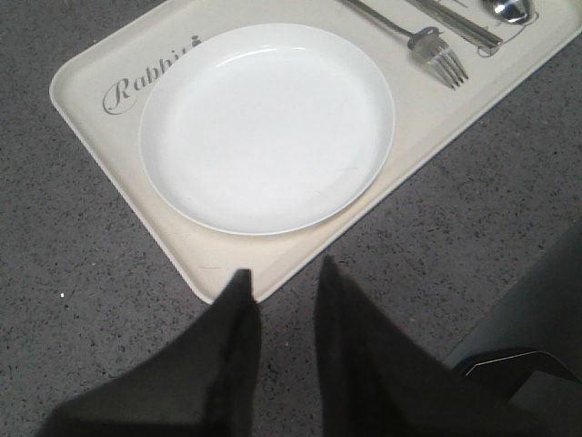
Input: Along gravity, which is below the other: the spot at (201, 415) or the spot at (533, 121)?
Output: the spot at (533, 121)
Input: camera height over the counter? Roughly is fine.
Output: 0.28 meters
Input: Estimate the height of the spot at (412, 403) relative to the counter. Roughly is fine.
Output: 0.21 meters
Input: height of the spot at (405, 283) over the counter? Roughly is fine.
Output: 0.00 meters
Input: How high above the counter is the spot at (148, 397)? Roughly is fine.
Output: 0.21 meters
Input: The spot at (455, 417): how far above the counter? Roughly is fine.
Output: 0.21 meters
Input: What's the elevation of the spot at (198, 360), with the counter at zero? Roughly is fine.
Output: 0.20 meters
